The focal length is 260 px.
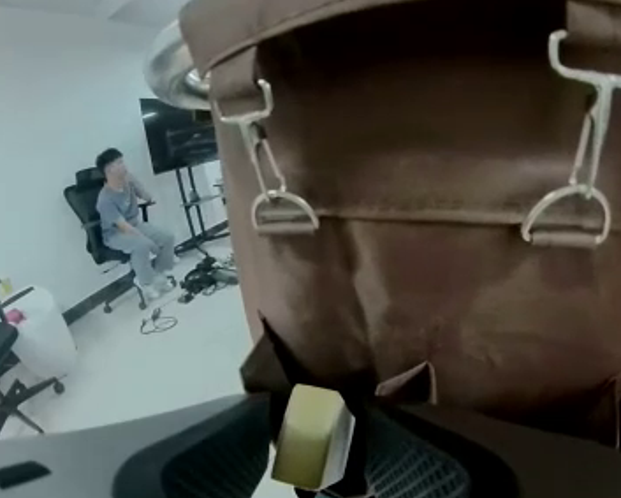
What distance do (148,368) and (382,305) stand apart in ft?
5.875

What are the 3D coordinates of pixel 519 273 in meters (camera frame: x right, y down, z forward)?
(0.085, 0.009, 0.090)

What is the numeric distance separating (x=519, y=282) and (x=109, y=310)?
109.68 inches

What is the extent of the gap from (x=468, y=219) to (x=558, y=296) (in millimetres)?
54

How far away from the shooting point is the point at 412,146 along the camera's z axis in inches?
3.57

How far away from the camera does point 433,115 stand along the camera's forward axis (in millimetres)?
83

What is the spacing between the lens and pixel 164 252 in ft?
7.464

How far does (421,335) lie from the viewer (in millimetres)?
126

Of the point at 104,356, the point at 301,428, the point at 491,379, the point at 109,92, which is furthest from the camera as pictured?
the point at 109,92

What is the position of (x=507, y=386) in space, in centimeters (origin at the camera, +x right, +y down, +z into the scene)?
(10.7, 7.3, 11.2)

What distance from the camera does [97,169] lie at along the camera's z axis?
6.574 ft

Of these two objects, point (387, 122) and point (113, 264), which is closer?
point (387, 122)

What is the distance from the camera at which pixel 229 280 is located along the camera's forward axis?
2.325 meters

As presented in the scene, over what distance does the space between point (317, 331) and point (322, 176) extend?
97mm

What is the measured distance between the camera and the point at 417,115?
86mm

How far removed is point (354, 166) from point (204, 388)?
4.940 ft

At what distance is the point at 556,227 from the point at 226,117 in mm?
123

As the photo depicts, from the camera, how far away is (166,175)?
282.6cm

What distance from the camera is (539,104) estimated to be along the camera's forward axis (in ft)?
0.217

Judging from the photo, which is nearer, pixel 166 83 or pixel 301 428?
pixel 301 428

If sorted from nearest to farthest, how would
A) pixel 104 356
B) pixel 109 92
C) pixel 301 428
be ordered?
pixel 301 428 → pixel 104 356 → pixel 109 92

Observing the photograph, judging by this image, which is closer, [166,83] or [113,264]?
[166,83]

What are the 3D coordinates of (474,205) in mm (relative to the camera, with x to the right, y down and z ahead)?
(60, -17, 88)
